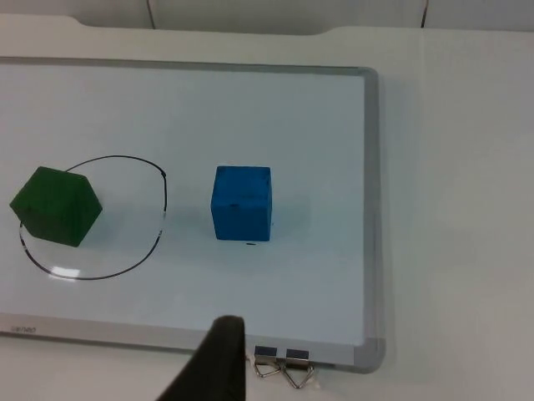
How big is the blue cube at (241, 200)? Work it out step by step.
True size ~ 6.6 cm
Endpoints: (241, 166), (241, 240)
Size in pixels = 240 - 166 = 74 px
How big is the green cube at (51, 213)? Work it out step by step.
True size ~ 7.0 cm
Endpoints: (36, 236), (78, 174)
Size in pixels = sqrt((78 - 36)**2 + (236 - 174)**2) = 75 px
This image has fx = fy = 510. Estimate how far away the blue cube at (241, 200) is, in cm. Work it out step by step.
Depth = focal length * true size / size in pixels = 510 * 6.6 / 74 = 45.5 cm
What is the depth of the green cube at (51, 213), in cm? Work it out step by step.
Depth = focal length * true size / size in pixels = 510 * 7.0 / 75 = 47.6 cm
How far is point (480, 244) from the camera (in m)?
0.452
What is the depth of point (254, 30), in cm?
74.5
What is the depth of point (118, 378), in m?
0.392
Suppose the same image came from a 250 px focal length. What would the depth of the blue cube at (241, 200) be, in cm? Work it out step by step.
Depth = focal length * true size / size in pixels = 250 * 6.6 / 74 = 22.3 cm
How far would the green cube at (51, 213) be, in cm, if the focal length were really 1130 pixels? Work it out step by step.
Depth = focal length * true size / size in pixels = 1130 * 7.0 / 75 = 105.5 cm
